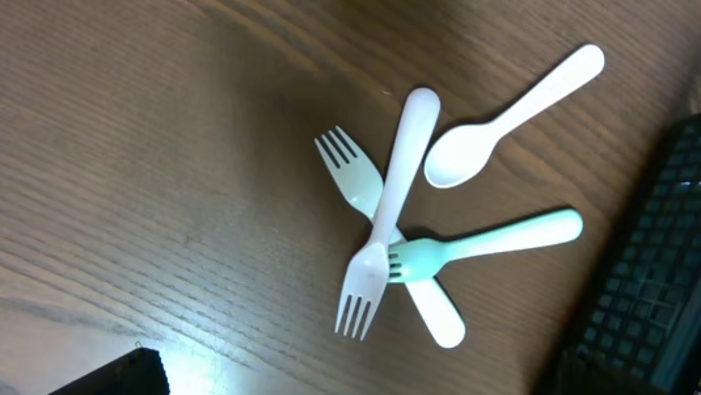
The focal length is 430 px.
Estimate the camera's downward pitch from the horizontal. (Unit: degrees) Around 79 deg
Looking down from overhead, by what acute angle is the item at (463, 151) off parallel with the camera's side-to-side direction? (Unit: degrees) Around 37 deg
